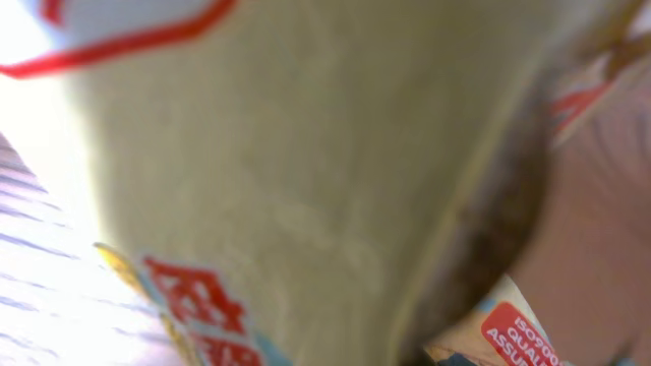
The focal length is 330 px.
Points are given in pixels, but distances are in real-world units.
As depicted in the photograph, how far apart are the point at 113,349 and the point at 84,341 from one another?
15 mm

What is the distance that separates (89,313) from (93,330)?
10 mm

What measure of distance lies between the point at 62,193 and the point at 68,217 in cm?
1.1

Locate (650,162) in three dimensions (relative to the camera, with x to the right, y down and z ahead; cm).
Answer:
(30.0, -1.8, 30.0)

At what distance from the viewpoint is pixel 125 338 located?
176 millimetres

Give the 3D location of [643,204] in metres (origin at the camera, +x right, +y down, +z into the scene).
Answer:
(0.310, 0.022, 0.317)

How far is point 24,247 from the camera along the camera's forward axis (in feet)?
0.484

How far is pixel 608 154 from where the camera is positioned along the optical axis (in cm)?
27.7

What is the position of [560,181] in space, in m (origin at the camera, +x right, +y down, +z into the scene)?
(0.192, 0.000, 0.263)

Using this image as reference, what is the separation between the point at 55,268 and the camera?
0.507 ft

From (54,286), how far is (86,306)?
18 mm

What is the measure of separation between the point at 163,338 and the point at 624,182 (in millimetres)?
388

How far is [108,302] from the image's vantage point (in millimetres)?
168

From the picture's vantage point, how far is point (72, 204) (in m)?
0.152

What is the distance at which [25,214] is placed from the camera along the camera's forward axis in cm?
14.4

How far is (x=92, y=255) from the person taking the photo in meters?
0.160

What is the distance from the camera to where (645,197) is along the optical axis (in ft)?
1.033
